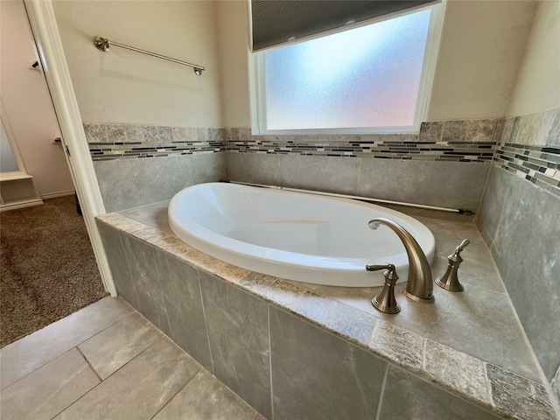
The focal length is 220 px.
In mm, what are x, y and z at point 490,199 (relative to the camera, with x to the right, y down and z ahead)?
(987, -51, 1037)

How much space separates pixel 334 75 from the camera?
1.48 metres

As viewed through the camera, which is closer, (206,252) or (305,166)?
(206,252)

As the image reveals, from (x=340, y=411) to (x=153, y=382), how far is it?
2.61 feet

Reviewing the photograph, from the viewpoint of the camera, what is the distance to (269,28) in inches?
60.4

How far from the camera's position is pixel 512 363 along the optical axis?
0.47 metres

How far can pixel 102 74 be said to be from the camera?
4.10ft

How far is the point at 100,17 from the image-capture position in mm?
1193

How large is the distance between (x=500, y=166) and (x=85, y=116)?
82.1 inches

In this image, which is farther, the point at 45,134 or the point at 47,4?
the point at 45,134

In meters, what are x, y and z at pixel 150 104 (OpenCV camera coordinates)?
(-0.87, -0.71, 1.49)

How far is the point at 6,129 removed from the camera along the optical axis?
9.43 feet

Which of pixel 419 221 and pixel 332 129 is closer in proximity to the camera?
pixel 419 221

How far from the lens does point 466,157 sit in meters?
1.15

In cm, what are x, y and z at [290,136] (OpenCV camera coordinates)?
(8, -55, 165)

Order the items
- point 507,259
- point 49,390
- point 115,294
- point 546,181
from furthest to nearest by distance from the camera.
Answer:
1. point 115,294
2. point 49,390
3. point 507,259
4. point 546,181

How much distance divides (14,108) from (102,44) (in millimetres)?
3050

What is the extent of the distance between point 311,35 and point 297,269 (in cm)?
151

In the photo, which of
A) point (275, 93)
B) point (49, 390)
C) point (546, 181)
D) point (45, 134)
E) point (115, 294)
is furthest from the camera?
point (45, 134)

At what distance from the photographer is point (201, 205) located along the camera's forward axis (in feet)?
5.23

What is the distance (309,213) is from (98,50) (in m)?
1.53

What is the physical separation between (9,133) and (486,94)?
4.91 metres

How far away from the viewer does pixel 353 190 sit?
58.9 inches
